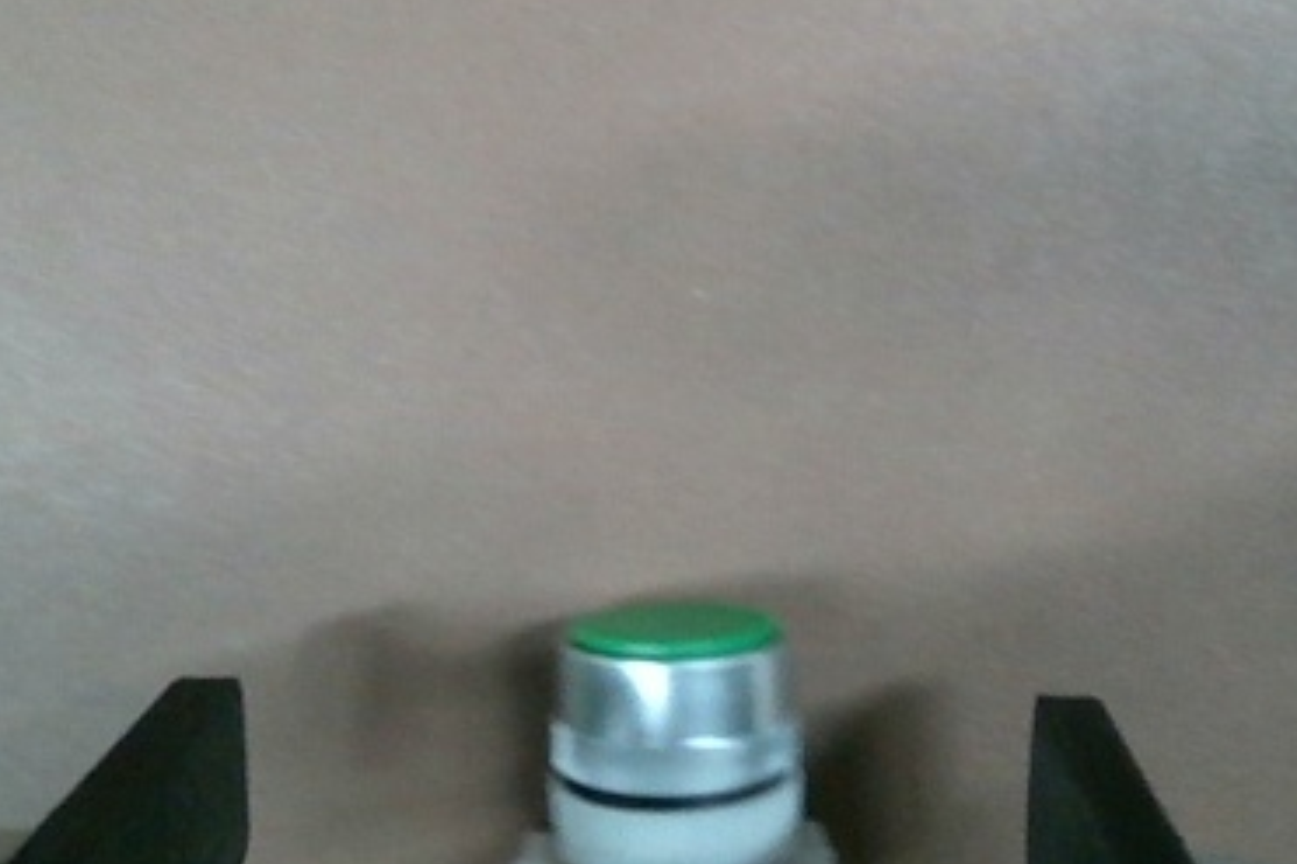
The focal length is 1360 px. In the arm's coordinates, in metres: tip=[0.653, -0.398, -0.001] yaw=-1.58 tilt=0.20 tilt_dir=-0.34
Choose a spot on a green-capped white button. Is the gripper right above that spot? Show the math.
Green-capped white button: pixel (669, 795)
Going straight down, the gripper lands at: (639, 776)
Gap right in the picture ≈ 0.003 m
Gap up in the picture ≈ 0.005 m
Picture right, in the arm's axes = (cos(yaw), sin(yaw)) = (cos(-1.58), sin(-1.58)) = (-0.009, -1.000)
Picture up, in the arm's axes = (-sin(yaw), cos(yaw)) = (1.000, -0.009)
Move = gap right * picture right + gap up * picture up = 0.003 * (-0.009, -1.000) + 0.005 * (1.000, -0.009) = (0.005, -0.003) m
Goal = tip + move = (0.653, -0.398) + (0.005, -0.003) = (0.658, -0.401) m
Length of the move = sqrt(0.005^2 + (-0.003)^2) = 0.006 m
Lined up (within 0.02 m)? 0.006 < 0.02, so yes
